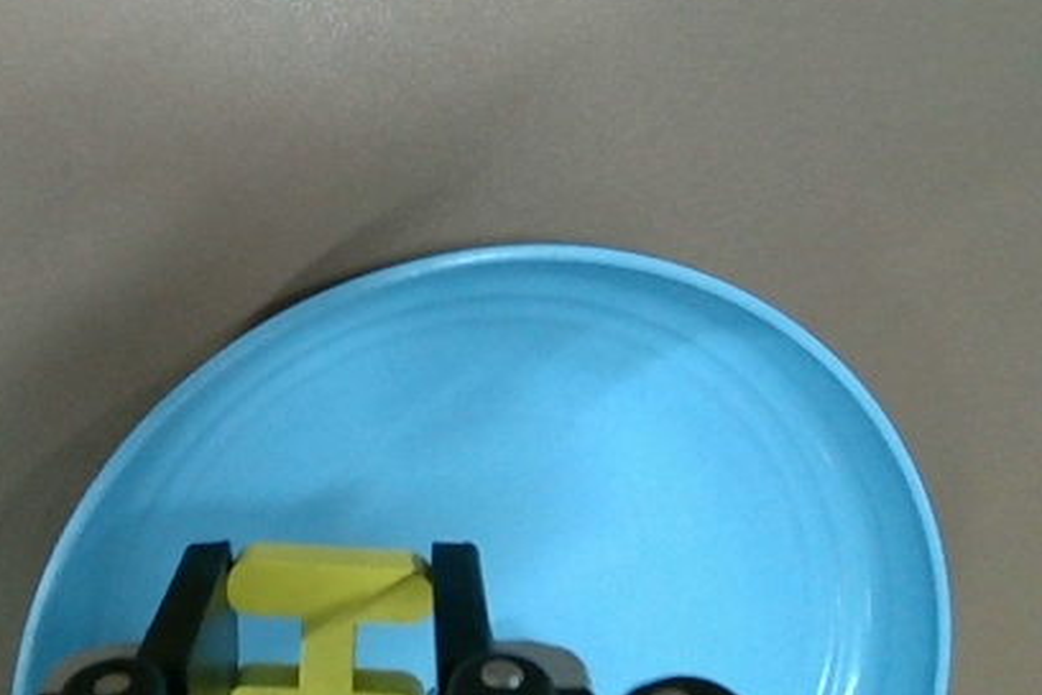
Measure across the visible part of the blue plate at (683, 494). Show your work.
Actual size ≈ 17.2 cm
Edges: (117, 455), (941, 552)
Size in the image = √((941 - 117)² + (552 - 455)²) = 830 px
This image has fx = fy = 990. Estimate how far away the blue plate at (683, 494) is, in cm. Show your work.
Depth = focal length · actual size / size in the image = 990 · 17.2 / 830 = 20.5 cm
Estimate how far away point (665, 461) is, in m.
0.22
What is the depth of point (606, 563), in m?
0.22
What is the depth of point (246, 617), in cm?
20.1
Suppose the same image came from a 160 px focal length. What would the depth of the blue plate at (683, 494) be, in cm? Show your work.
Depth = focal length · actual size / size in the image = 160 · 17.2 / 830 = 3.3 cm
